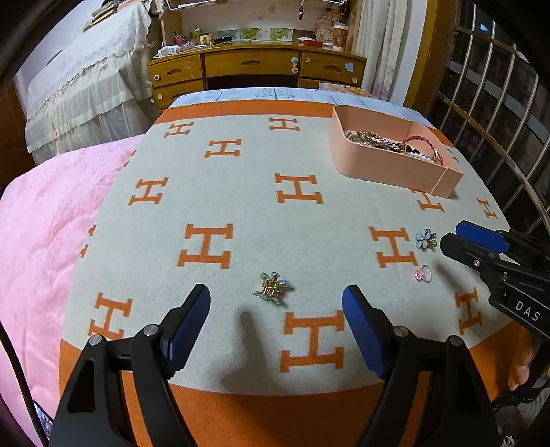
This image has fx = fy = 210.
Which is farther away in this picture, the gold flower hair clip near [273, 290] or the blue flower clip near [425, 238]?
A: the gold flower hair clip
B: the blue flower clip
B
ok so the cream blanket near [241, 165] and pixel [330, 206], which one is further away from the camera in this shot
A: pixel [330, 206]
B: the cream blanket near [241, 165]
B
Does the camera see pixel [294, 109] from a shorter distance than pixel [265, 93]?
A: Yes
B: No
A
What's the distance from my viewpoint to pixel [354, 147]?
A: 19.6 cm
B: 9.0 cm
A
